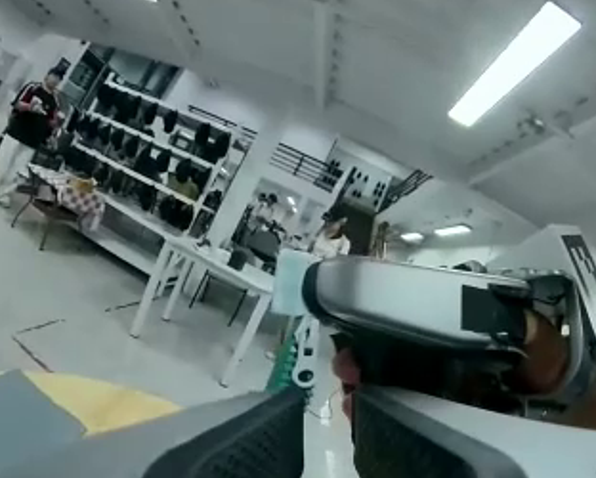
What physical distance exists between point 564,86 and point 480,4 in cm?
86.8

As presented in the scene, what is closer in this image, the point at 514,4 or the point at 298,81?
the point at 514,4

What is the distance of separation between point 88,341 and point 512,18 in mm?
3358

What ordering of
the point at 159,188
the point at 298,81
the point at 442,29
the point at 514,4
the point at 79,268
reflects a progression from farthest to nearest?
the point at 298,81 > the point at 159,188 > the point at 79,268 > the point at 442,29 > the point at 514,4

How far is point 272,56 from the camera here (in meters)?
3.13

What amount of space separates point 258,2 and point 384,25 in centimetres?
122.8

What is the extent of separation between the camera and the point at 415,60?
2.14 meters

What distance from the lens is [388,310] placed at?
0.323ft

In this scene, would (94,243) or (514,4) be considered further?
(94,243)

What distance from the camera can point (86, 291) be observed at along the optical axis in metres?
2.12

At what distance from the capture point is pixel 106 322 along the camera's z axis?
6.163ft

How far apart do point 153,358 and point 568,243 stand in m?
2.18

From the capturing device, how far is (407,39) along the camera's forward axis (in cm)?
195.5

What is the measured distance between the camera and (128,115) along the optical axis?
3095mm

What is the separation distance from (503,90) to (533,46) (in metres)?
0.41

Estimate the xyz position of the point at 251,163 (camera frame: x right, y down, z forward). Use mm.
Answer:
(-588, -939, 3526)

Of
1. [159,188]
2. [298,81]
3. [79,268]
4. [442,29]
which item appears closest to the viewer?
[442,29]

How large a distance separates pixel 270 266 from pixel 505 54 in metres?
3.38

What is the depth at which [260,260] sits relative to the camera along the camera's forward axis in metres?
3.81

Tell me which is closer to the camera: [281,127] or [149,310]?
[149,310]

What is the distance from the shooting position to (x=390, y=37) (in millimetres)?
2028

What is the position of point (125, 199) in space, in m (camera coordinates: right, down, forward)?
(-1.964, -0.446, 3.042)

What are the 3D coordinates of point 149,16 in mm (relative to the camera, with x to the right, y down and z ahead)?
(-2007, -2931, 3086)
